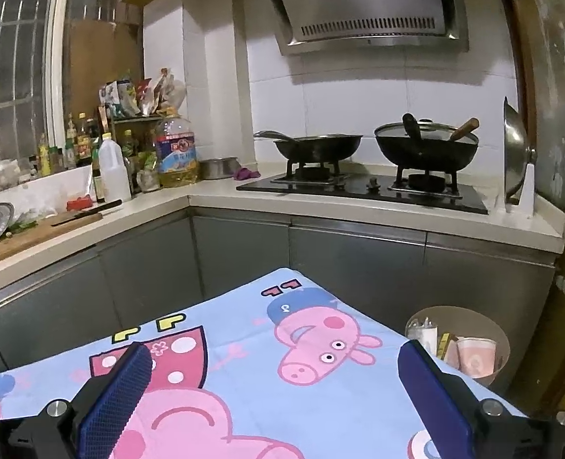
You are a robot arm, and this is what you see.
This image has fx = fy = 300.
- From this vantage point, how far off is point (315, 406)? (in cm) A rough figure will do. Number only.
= 33
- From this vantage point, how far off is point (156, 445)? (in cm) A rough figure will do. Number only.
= 26
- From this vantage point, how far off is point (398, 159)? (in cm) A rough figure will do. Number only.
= 82
